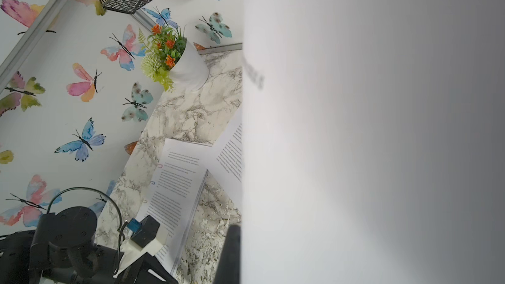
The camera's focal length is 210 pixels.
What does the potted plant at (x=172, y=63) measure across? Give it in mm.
Roughly 157 mm

